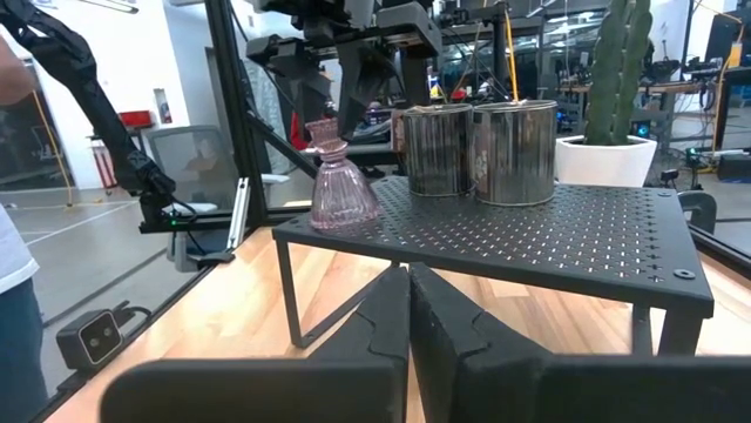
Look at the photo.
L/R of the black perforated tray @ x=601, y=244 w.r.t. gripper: right
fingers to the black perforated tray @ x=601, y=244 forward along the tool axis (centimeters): 14
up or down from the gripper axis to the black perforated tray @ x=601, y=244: down
